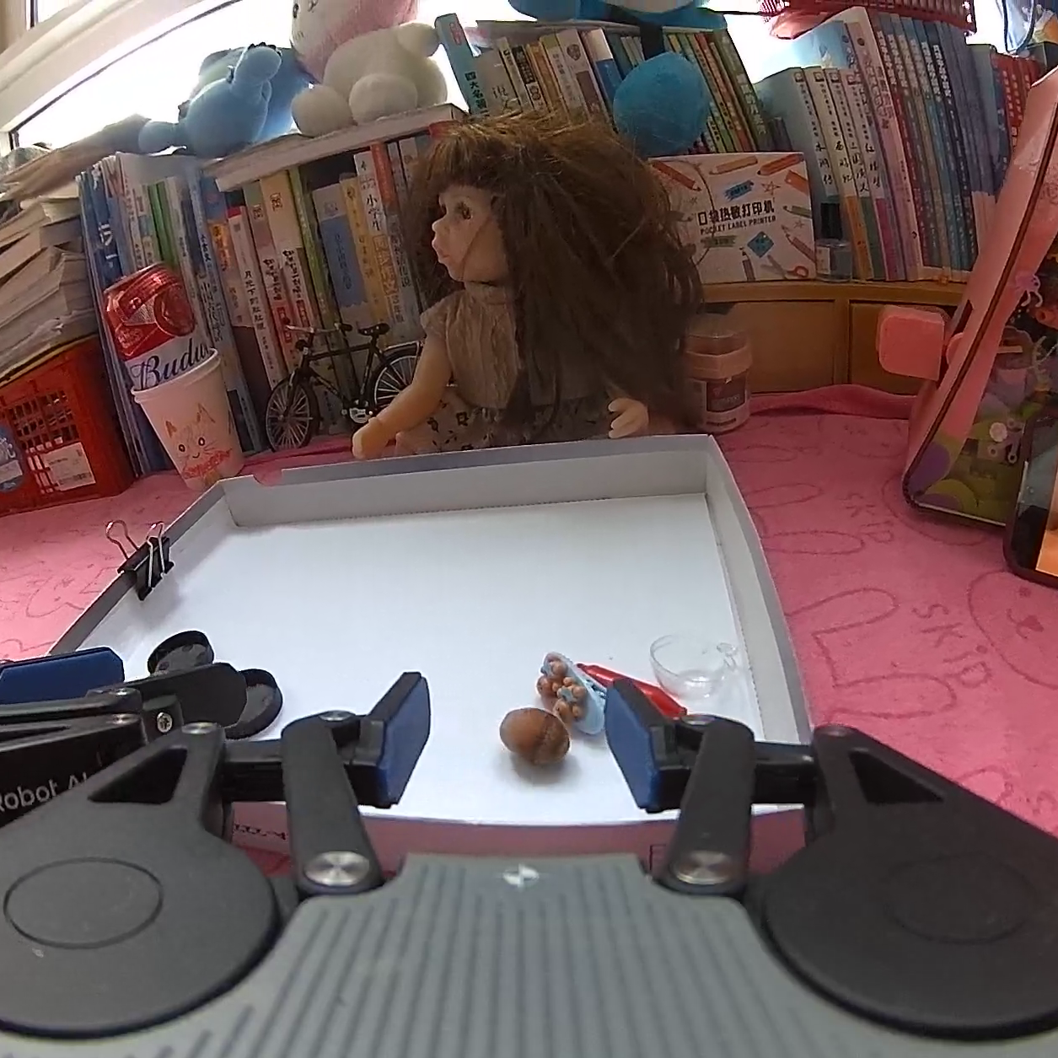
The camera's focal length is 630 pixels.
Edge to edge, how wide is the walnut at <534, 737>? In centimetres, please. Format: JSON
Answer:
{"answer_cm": 2.3}
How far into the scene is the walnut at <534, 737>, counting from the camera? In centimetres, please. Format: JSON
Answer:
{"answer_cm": 19.4}
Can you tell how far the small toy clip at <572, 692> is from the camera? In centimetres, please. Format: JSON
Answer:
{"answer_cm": 20.6}
